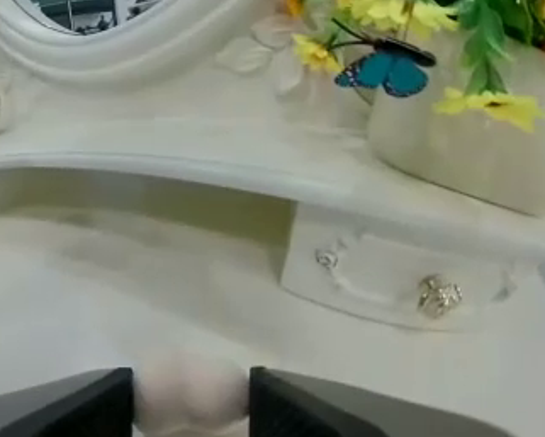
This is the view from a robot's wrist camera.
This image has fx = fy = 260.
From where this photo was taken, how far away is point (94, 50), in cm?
19.5 cm or so.
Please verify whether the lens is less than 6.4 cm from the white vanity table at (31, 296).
No.
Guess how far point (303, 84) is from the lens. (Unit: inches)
Maybe 8.4 in.
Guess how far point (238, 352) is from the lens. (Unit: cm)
Point (238, 352) sits about 13.8 cm away.
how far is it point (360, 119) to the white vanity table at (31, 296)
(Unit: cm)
Estimated: 30.3 cm.
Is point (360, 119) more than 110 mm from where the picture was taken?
Yes.
